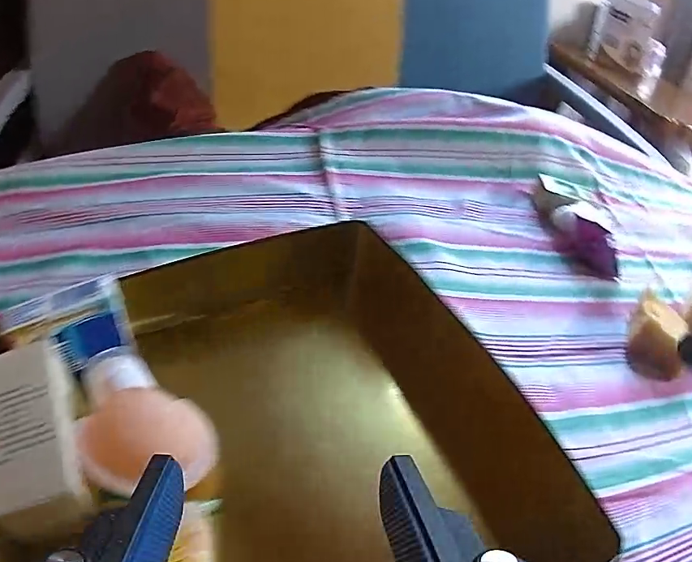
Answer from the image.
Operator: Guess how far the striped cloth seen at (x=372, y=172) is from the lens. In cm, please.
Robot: 51.2 cm
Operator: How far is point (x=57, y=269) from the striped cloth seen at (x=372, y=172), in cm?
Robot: 32.0 cm
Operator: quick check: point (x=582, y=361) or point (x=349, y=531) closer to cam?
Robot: Point (x=349, y=531)
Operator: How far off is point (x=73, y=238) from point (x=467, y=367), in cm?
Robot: 33.8 cm
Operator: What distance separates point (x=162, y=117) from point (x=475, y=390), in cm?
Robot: 72.5 cm
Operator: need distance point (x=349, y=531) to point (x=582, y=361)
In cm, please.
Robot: 23.2 cm
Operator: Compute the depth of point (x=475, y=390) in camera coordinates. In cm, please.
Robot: 28.5 cm
